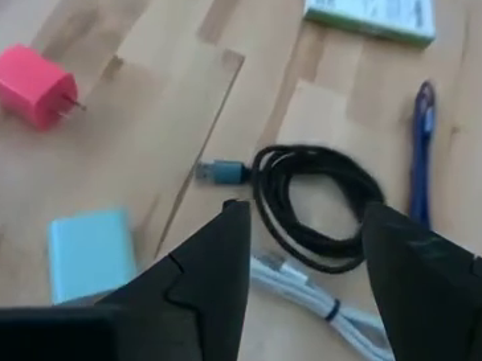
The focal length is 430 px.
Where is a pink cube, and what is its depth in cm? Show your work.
Location: (31, 87)
Endpoints: (16, 115), (50, 61)
Apparent size = sqrt((50 - 16)**2 + (115 - 61)**2) = 64 px
True size ~ 3.9 cm
Distance from the camera = focal length * true size / apparent size = 430 * 3.9 / 64 = 26.2 cm
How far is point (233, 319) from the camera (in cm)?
8.1
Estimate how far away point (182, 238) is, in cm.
25.9
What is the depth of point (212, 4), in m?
0.35
